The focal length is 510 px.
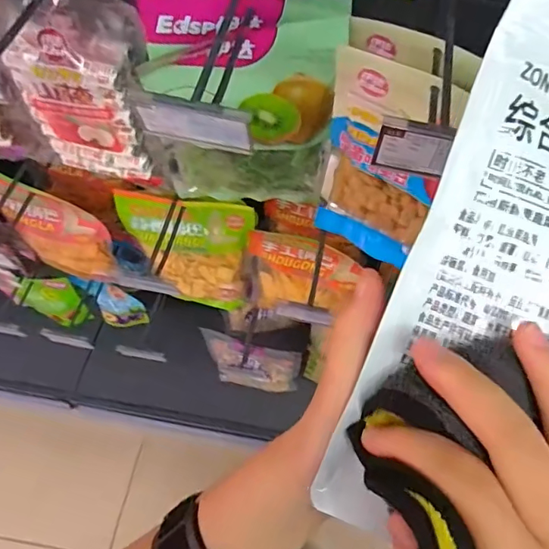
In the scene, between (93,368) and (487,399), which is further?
(93,368)

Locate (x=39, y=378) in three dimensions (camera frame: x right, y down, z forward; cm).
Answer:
(-87.7, 39.3, 198.1)

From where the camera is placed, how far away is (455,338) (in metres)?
0.20

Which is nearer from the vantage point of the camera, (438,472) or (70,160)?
(438,472)

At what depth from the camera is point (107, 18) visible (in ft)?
1.44

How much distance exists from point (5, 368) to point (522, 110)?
2.05 metres

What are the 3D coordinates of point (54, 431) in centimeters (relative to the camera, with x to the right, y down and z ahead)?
(-71.6, 51.4, 172.6)

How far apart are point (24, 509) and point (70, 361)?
1.709 feet

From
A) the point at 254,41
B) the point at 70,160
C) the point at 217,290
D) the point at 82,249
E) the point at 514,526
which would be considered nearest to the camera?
the point at 514,526

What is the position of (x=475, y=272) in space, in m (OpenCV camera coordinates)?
(0.078, -0.001, 0.192)

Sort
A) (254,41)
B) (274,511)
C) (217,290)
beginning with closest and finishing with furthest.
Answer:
(274,511) → (254,41) → (217,290)

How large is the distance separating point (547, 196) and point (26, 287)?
95.4 cm

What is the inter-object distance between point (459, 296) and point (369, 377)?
47 millimetres

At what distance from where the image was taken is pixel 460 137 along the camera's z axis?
17.9cm

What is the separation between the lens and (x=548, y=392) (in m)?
0.17

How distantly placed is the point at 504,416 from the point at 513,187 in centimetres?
8.3

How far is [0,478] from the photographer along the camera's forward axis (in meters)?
1.70

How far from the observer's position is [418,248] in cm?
18.8

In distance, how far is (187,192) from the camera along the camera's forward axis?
622 mm

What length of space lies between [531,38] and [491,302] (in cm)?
9.7

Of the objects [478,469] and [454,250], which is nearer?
[478,469]

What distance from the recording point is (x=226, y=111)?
1.105 ft

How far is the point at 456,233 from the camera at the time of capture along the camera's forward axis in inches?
7.52
